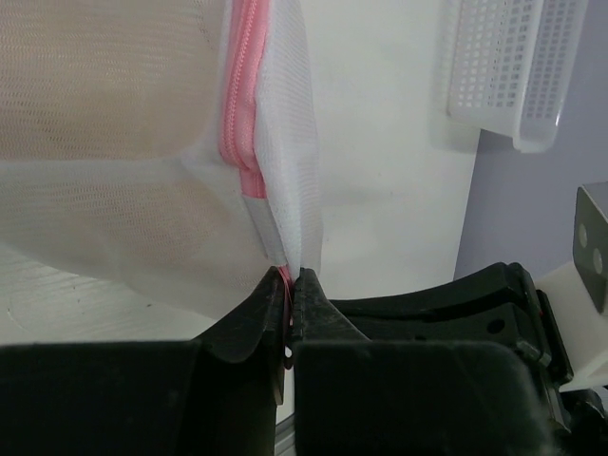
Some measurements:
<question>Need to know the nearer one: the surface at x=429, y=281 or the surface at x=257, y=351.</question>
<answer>The surface at x=257, y=351, it seems.</answer>
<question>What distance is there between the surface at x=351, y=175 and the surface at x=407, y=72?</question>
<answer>Straight line: 5.8 inches.</answer>
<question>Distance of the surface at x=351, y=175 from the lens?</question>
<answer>The depth is 15.2 inches.</answer>
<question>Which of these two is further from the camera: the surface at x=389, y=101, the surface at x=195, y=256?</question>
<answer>The surface at x=389, y=101, by depth.</answer>
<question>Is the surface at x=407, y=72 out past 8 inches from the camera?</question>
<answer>yes</answer>
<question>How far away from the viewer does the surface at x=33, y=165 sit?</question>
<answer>Somewhere near 7.1 inches.</answer>
